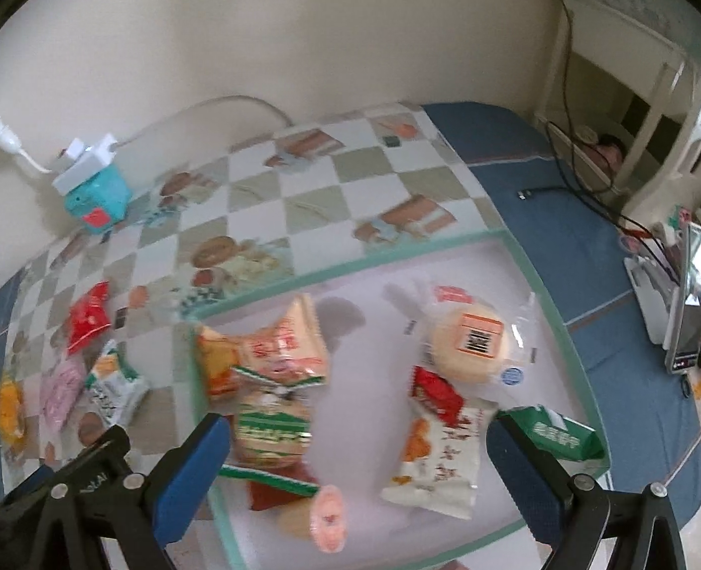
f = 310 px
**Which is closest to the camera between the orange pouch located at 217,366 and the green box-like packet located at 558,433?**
the green box-like packet

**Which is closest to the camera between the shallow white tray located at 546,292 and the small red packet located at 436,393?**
the small red packet

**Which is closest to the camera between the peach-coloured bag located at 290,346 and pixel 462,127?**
the peach-coloured bag located at 290,346

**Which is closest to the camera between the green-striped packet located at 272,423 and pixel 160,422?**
the green-striped packet located at 272,423

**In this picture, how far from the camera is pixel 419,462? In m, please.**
0.173 meters

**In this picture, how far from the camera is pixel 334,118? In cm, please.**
40.3 centimeters

